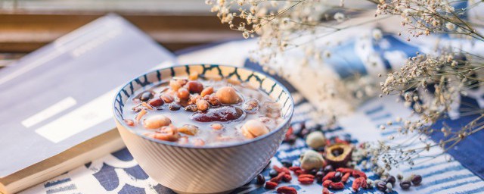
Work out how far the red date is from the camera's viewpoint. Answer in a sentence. The distance between the lens and the red date is 44.3 cm.
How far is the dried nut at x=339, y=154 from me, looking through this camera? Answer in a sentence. In camera coordinates, the dried nut at x=339, y=154 has a depth of 50.8 cm.
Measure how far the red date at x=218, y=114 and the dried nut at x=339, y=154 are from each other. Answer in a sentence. The segment joining the red date at x=218, y=114 and the dried nut at x=339, y=154 has a length of 11.3 cm.
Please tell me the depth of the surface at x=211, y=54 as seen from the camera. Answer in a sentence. Looking through the camera, the surface at x=211, y=54 is about 64.6 cm away.
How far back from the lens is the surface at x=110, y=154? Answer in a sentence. Relative to the camera, the surface at x=110, y=154 sits at a depth of 49.9 cm.
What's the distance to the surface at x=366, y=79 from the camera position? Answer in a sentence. The distance between the lens and the surface at x=366, y=79 is 58.0 cm.
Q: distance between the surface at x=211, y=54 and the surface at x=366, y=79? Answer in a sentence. The real-world distance between the surface at x=211, y=54 and the surface at x=366, y=79 is approximately 15.1 cm.
